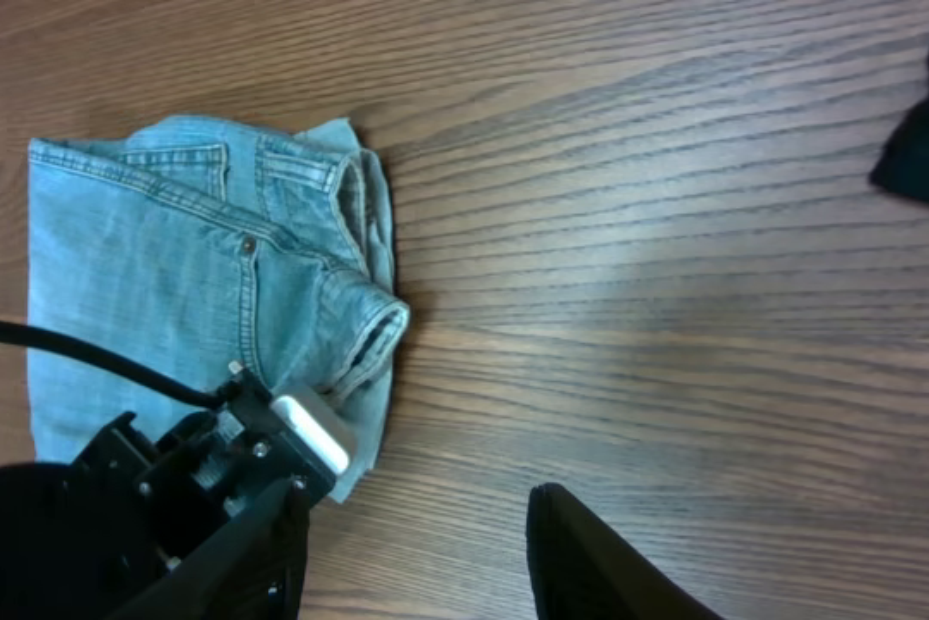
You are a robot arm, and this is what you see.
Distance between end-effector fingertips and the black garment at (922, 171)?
~0.24 m.
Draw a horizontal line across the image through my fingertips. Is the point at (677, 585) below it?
Yes.
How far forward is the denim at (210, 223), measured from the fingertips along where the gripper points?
~0.25 m.
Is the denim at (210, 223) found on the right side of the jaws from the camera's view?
No.
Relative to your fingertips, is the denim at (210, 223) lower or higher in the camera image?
Higher.
